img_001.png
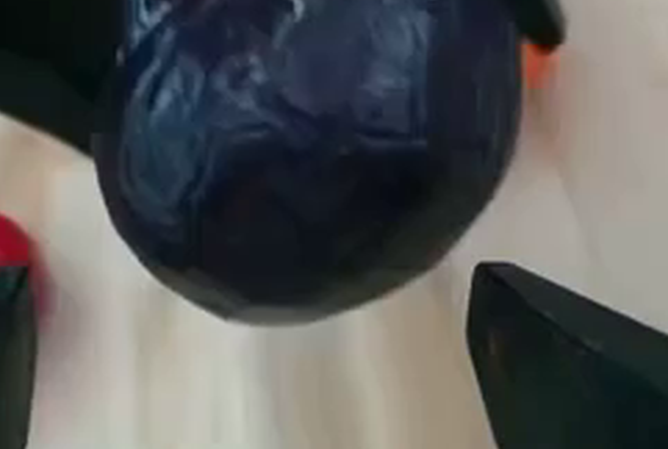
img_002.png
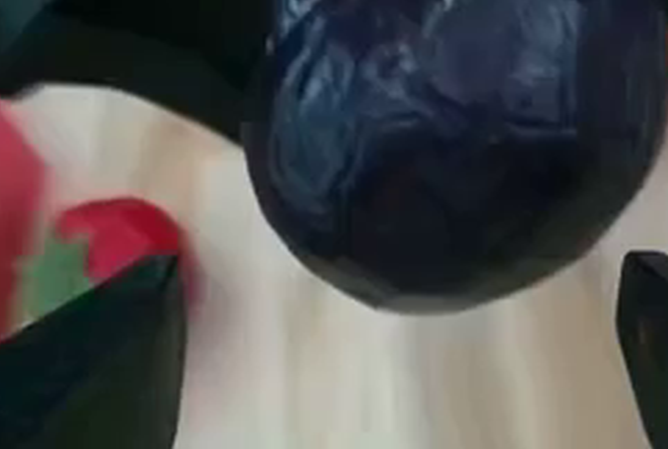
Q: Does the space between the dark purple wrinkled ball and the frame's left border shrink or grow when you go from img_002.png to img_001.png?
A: shrink
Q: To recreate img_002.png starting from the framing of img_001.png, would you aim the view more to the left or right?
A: left
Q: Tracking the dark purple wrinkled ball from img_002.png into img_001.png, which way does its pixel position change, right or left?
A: left
